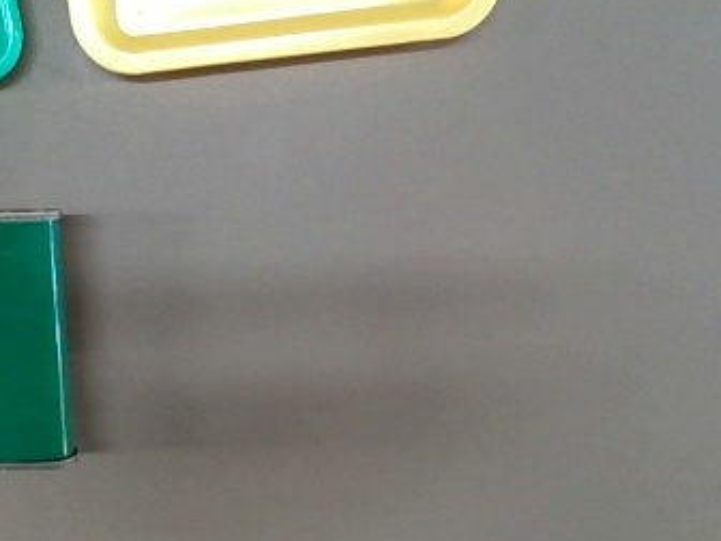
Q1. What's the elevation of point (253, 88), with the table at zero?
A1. Its height is 0 millimeters.

